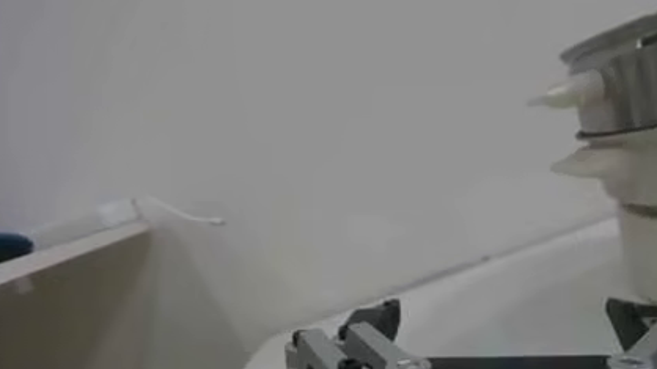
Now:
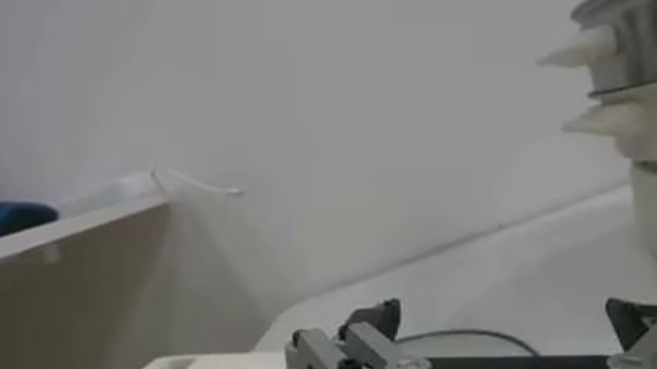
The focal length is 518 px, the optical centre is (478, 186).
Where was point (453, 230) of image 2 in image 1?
[439, 261]
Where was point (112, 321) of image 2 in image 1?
[85, 352]
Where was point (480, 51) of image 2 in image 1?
[468, 83]
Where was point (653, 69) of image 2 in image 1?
[640, 116]
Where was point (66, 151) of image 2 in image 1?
[44, 177]
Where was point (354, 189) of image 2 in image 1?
[340, 219]
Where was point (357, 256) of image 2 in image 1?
[341, 287]
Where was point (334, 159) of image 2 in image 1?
[320, 189]
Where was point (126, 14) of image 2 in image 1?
[112, 41]
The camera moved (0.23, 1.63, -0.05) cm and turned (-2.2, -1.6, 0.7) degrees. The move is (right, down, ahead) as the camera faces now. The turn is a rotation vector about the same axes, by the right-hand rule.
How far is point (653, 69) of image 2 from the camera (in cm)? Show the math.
In image 1: (640, 116)
Lens distortion: small
Corrected for the turn = (640, 116) rotated by (2.2, 1.6, -0.7) degrees = (656, 93)
Disparity in y = 93 - 69 = 24 px
Pixels from centre = 93 - 186 = -93 px
Depth = (focal length * move down - pixels from centre * move ahead) / disparity = (518 * 1.63 - (-93) * (-0.05)) / 24 = (844.34 - 4.65) / 24 = 839.69 / 24 = 35.0 cm
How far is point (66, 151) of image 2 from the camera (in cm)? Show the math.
In image 1: (44, 177)
Lens distortion: small
Corrected for the turn = (44, 177) rotated by (2.2, 1.6, -0.7) degrees = (67, 163)
Disparity in y = 163 - 151 = 12 px
Pixels from centre = 163 - 186 = -23 px
Depth = (focal length * move down - pixels from centre * move ahead) / disparity = (518 * 1.63 - (-23) * (-0.05)) / 12 = (844.34 - 1.15) / 12 = 843.19 / 12 = 70.3 cm
